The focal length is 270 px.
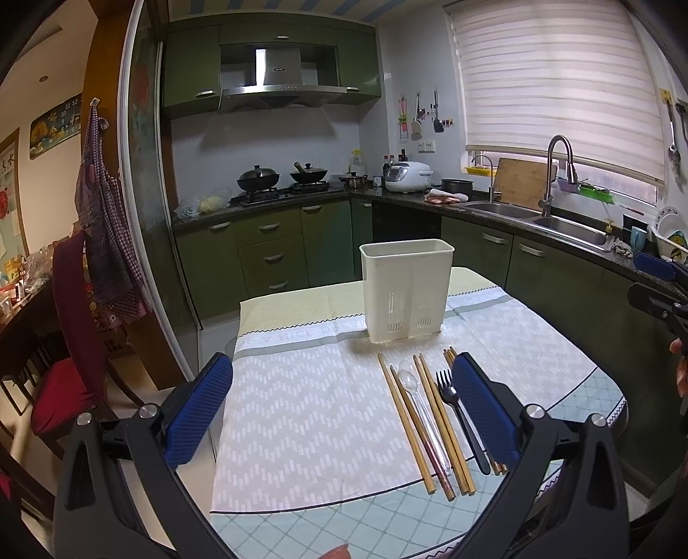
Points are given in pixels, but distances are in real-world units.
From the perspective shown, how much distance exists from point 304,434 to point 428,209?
121.2 centimetres

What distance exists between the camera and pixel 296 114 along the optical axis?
2.000m

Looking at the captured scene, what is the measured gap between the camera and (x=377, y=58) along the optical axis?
1.705m

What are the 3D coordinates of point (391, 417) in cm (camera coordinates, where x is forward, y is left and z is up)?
(30.5, -6.4, -17.3)

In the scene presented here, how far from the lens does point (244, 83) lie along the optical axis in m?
1.671

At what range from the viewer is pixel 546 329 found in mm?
410

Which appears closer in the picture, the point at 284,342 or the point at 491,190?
the point at 284,342

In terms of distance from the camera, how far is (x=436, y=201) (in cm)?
125.8

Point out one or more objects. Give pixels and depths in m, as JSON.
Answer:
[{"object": "holder", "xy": [406, 292], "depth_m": 0.408}]

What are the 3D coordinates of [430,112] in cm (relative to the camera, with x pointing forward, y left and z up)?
(161.9, -67.0, 128.2)

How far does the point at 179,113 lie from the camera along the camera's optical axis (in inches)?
56.79

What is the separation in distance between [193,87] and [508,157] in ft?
6.984

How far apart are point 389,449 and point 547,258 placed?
0.899 m

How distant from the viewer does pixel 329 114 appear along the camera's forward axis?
6.996 feet

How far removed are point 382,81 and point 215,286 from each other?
2.167 meters

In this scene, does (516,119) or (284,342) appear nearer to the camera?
(284,342)

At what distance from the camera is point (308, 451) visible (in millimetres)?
266

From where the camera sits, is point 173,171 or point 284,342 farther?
point 173,171
